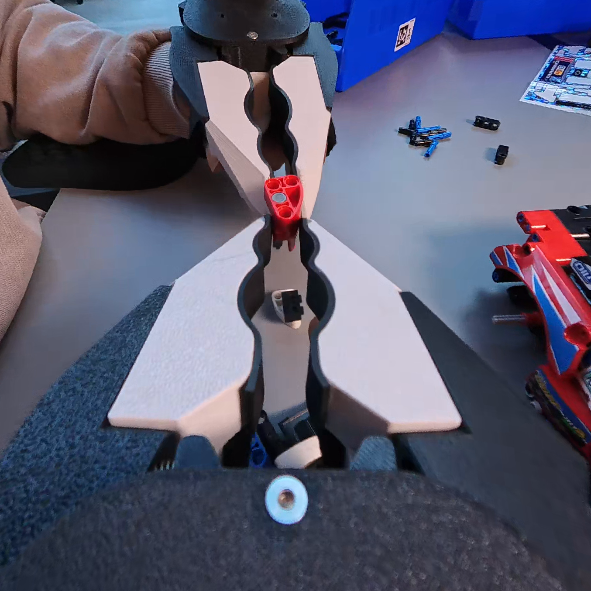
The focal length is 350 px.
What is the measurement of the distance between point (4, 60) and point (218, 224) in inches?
10.03

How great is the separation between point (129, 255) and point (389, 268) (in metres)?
0.183

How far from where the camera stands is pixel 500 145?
0.993ft

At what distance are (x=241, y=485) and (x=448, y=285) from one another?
203 mm

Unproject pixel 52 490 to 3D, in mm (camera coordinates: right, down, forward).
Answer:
(-37, 29, 57)

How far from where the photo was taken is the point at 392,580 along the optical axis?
0.047 metres

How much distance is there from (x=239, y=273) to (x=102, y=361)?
4.0 centimetres

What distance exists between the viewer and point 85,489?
0.189ft

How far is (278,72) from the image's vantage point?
0.176 metres

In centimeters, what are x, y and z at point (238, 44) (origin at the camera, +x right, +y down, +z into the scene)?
(-3.1, -13.9, 17.7)

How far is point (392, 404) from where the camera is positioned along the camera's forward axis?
0.229 ft

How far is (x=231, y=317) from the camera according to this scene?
8.7 centimetres

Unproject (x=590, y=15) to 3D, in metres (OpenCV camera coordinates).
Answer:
(0.417, -0.398, 0.458)

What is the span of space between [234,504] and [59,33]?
1.372 feet

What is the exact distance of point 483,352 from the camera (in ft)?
0.651

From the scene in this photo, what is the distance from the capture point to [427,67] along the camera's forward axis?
16.72 inches

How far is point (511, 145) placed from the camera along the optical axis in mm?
314

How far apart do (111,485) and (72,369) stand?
2.8cm
